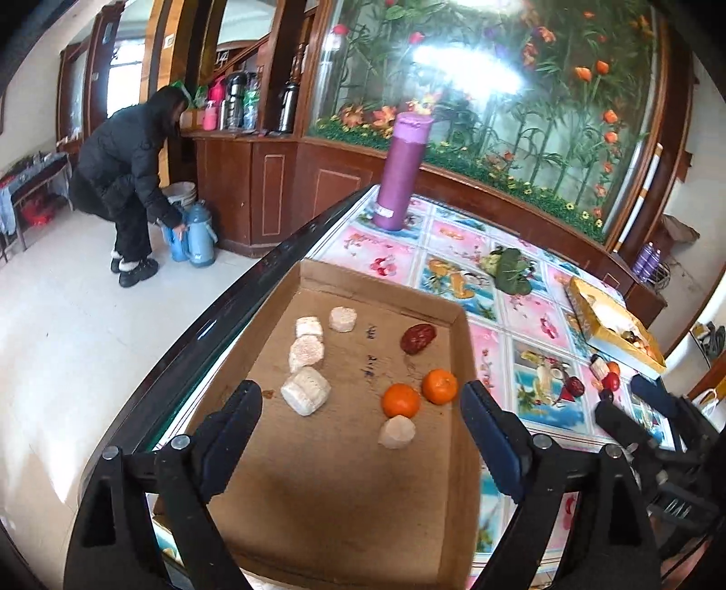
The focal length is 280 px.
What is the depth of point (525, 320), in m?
0.383
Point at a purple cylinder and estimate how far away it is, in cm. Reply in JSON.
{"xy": [401, 172], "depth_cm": 43.4}
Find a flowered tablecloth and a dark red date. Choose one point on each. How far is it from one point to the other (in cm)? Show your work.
Flowered tablecloth: at (522, 317), depth ≈ 38.5 cm
Dark red date: at (417, 338), depth ≈ 27.4 cm
Offset in the image plane ≈ 19.5 cm
Depth offset = 38.5 − 27.4 = 11.1 cm
Total distance = √(offset in the image plane² + depth offset²) = √(19.5² + 11.1²) = 22.4 cm
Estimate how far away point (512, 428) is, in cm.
7.5
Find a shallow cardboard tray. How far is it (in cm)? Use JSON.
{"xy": [317, 499], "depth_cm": 16.4}
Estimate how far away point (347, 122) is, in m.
1.167
